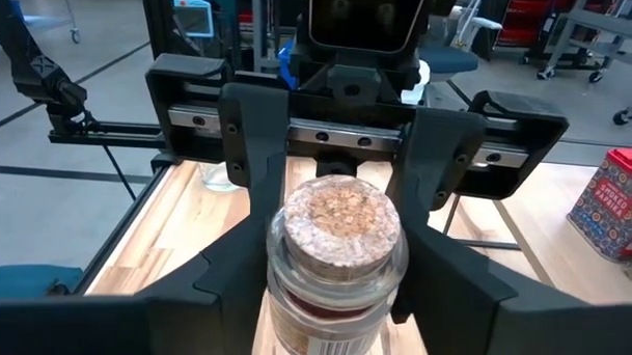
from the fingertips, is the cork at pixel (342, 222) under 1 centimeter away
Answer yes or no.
no
